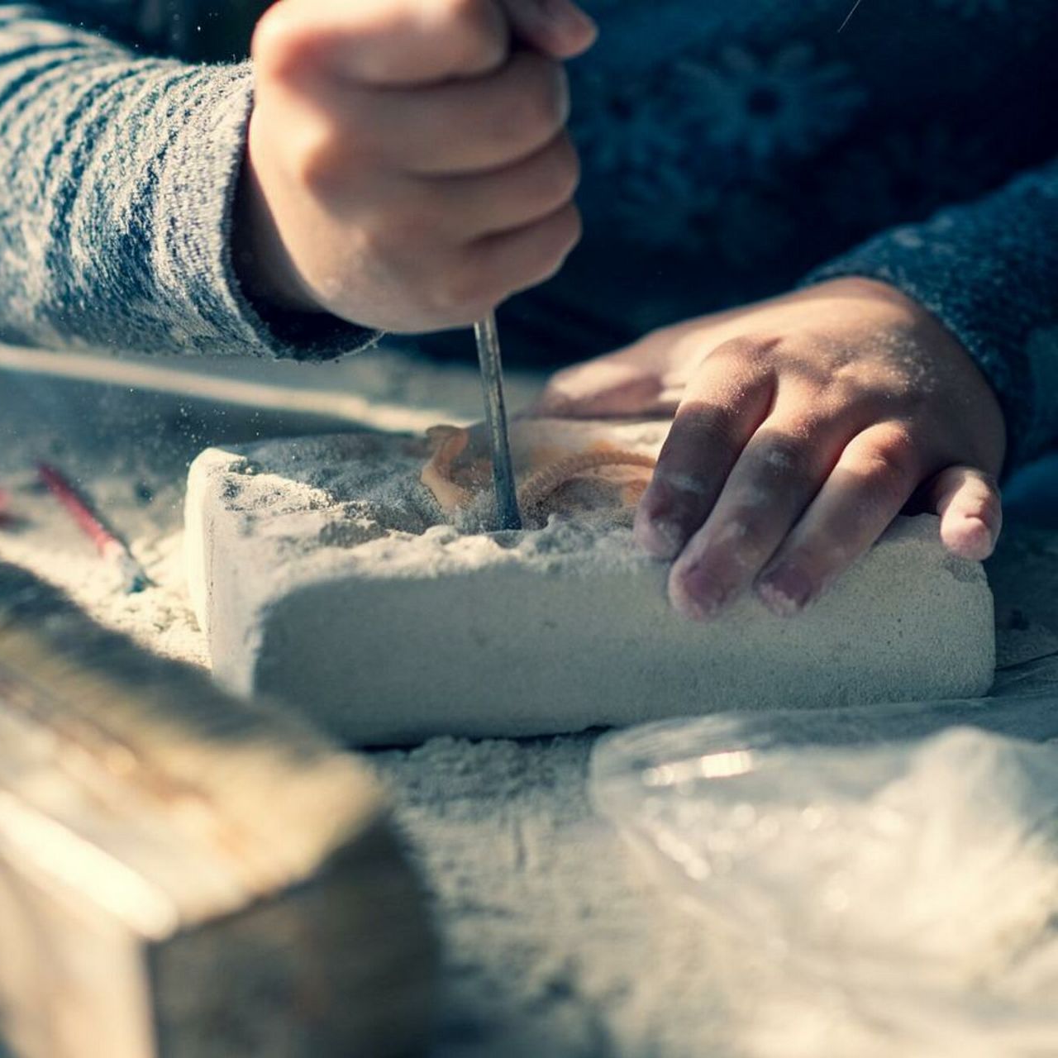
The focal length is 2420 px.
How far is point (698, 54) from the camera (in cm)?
57.4
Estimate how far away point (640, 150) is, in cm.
58.6
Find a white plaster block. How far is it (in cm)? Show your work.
Pixel: (528, 607)
Endpoints: (192, 568), (992, 657)
Size in pixels = √((992 - 192)² + (657 - 568)²) = 805 px
Physical size ≈ 14.2 cm
Depth = focal length · physical size / size in pixels = 2420 · 14.2 / 805 = 42.7 cm
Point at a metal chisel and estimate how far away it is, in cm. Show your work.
Pixel: (497, 424)
Endpoints: (485, 314), (509, 529)
Size in pixels = √((509 - 485)² + (529 - 314)²) = 216 px
Physical size ≈ 3.9 cm
Depth = focal length · physical size / size in pixels = 2420 · 3.9 / 216 = 43.7 cm
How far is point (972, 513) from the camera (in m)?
0.431
